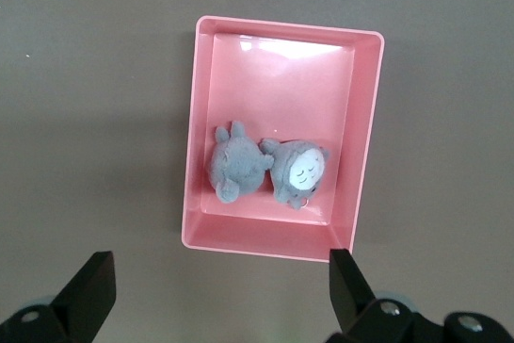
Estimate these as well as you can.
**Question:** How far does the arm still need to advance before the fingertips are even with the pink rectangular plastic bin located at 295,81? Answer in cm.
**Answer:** Approx. 41.8 centimetres.

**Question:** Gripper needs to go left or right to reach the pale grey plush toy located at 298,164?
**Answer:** Right, no doubt.

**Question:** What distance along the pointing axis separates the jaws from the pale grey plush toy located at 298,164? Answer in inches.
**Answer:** 14.0 inches in the pointing direction.

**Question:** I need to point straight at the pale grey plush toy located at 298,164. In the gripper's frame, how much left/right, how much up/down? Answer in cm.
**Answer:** The alignment correction needed for the pale grey plush toy located at 298,164 in the gripper's own frame is 9.0 centimetres right and 4.1 centimetres down.

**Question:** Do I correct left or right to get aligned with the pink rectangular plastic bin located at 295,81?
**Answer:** That's right.

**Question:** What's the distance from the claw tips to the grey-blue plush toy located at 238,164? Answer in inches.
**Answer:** The grey-blue plush toy located at 238,164 is 14.3 inches away.

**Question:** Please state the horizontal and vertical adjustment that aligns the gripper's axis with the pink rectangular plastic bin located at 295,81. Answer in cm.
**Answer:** To center the pink rectangular plastic bin located at 295,81 on the tool axis, the gripper moves 9.1 centimetres right and 7.7 centimetres up.

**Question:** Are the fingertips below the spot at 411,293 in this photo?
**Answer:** No.

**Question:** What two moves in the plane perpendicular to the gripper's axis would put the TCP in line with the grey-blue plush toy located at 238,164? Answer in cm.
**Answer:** In the gripper's frame, pointing the fingers straight at the grey-blue plush toy located at 238,164 calls for a shift of 0.3 centimetres right and 4.2 centimetres down.

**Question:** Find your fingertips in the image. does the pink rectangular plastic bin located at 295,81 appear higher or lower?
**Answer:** In the image, the pink rectangular plastic bin located at 295,81 appears higher than the fingertips.

